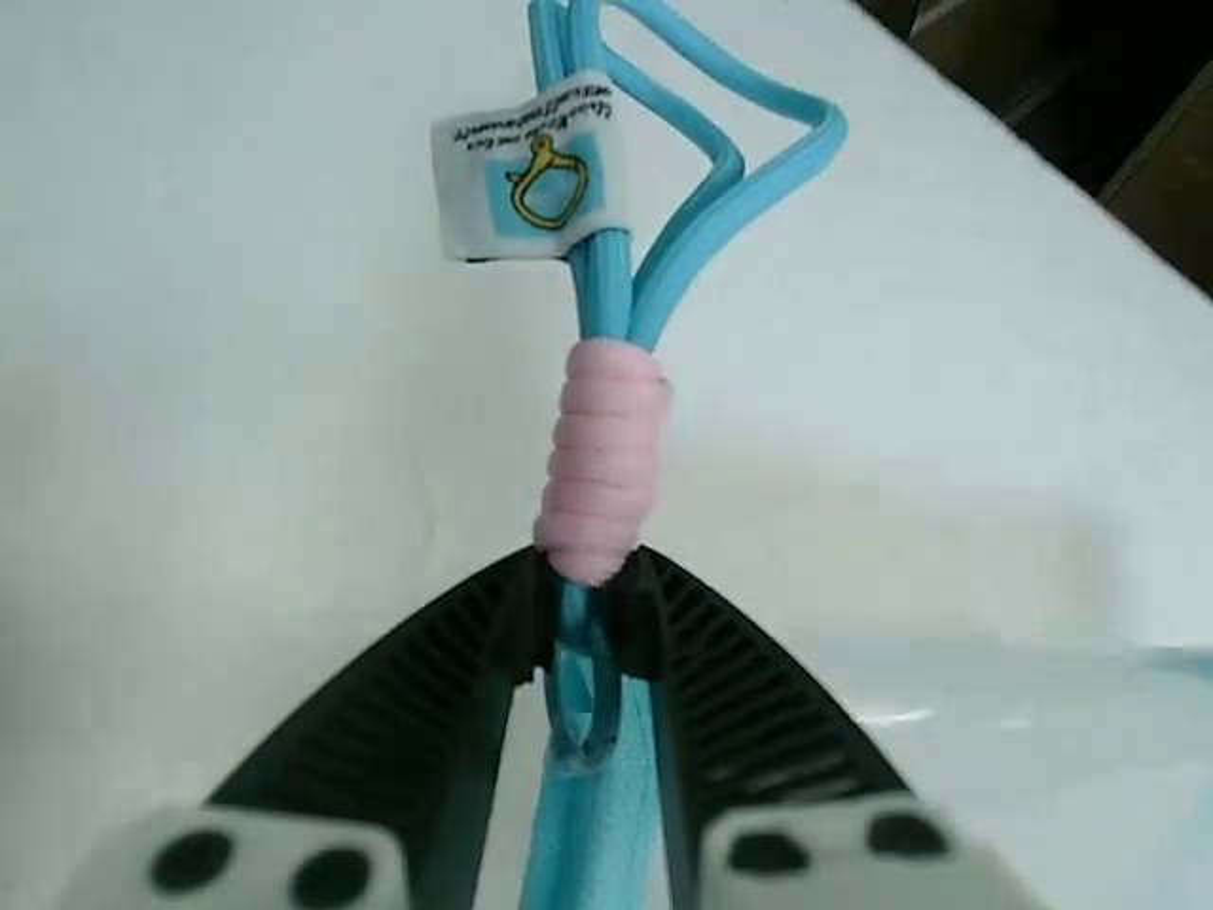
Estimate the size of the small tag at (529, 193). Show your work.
True size: about 2.4 cm
Endpoints: (523, 106), (535, 257)
Apparent size = sqrt((535 - 523)^2 + (257 - 106)^2) = 151 px
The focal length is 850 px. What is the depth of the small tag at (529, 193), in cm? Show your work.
Distance = focal length * true size / apparent size = 850 * 2.4 / 151 = 13.5 cm
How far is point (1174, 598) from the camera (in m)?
0.30
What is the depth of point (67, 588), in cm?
28.5
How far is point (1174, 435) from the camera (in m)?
0.32
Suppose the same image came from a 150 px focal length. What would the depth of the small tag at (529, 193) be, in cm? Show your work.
Distance = focal length * true size / apparent size = 150 * 2.4 / 151 = 2.4 cm
